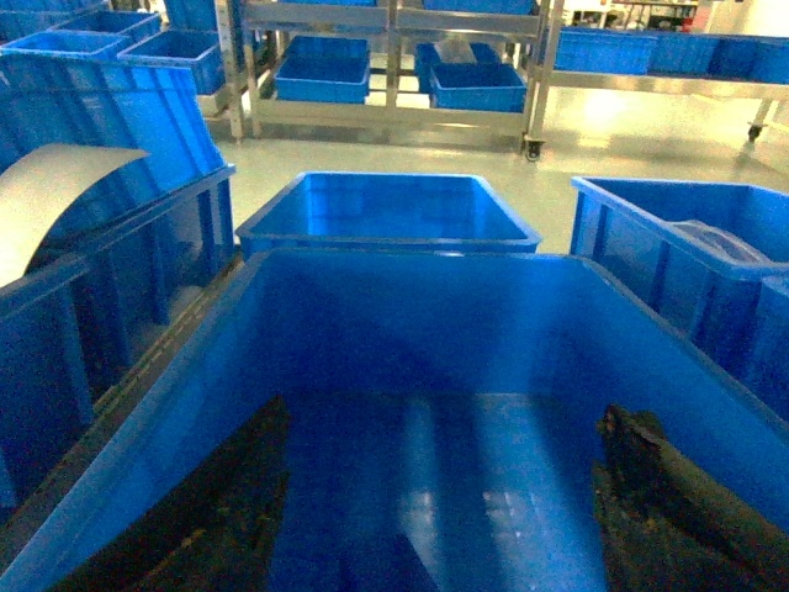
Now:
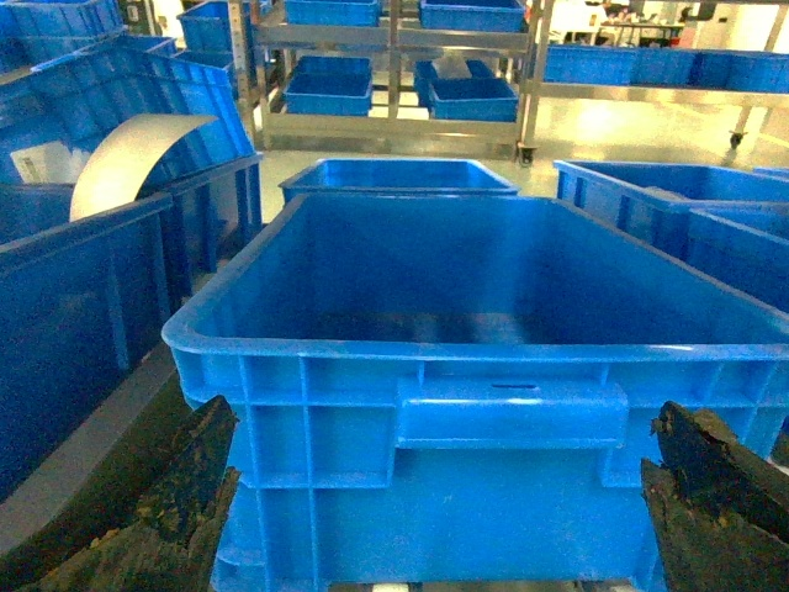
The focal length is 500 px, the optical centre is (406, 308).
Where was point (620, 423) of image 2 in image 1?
out of view
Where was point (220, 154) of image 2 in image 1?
[173, 178]
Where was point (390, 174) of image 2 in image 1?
[382, 191]
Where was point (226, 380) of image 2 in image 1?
out of view
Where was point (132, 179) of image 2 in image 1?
[20, 247]
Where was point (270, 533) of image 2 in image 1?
out of view
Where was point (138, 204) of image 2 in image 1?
[29, 281]
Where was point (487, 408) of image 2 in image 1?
out of view
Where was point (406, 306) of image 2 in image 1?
[394, 384]
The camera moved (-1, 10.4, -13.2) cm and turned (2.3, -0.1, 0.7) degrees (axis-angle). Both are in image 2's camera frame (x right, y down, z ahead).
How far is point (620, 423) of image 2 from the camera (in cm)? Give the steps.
Same point in image 1: out of view, so can't triangulate
Estimated depth: about 21.9 cm
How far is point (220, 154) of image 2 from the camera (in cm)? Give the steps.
Same point in image 1: (173, 178)
Lens distortion: small
Corrected for the turn = (173, 178) rotated by (-2.3, 0.1, -0.7) degrees = (175, 202)
Shift in y = 202 - 154 = 48 px
Pixels from centre = 202 - 308 = -106 px
Depth = (focal length * move down - pixels from centre * move ahead) / shift = (500 * 10.4 - (-106) * (-13.2)) / 48 = (5200 - 1399.2) / 48 = 3800.8 / 48 = 79.2 cm
